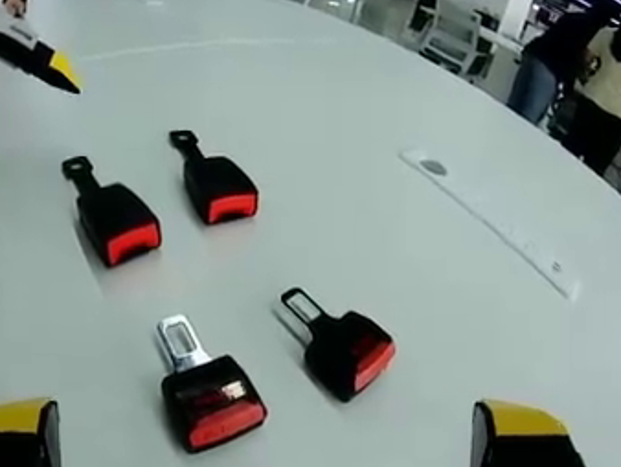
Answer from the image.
Operator: From this vantage point, how far off is the spot at pixel (256,203)? Tell me briefly.
Robot: Approximately 35.0cm.
Operator: Find the distance between the spot at pixel (160,184) and the camera. Tell me briefly.
Robot: Depth: 36.4cm.
Operator: Please estimate how far the spot at pixel (248,403) lies from the spot at pixel (256,203). Tell me briefly.
Robot: 19.1cm or so.
Operator: The spot at pixel (228,265) and the spot at pixel (465,456): which one is nearer to the camera? Tell me briefly.
Robot: It looks like the spot at pixel (465,456) is nearer.
Operator: Could you check which is nearer to the camera, the spot at pixel (131,146) or the spot at pixel (248,403)? Tell me briefly.
Robot: The spot at pixel (248,403), by the look of it.
